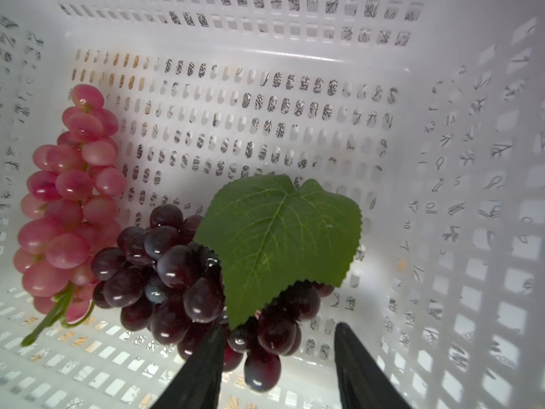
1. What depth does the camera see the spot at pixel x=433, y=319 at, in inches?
4.0 inches.
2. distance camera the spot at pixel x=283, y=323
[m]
0.104 metres.
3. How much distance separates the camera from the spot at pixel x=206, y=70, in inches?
6.7 inches.
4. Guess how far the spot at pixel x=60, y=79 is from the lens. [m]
0.193 metres.
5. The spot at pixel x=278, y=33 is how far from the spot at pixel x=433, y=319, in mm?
178 millimetres.
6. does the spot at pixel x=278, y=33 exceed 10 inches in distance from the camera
No.
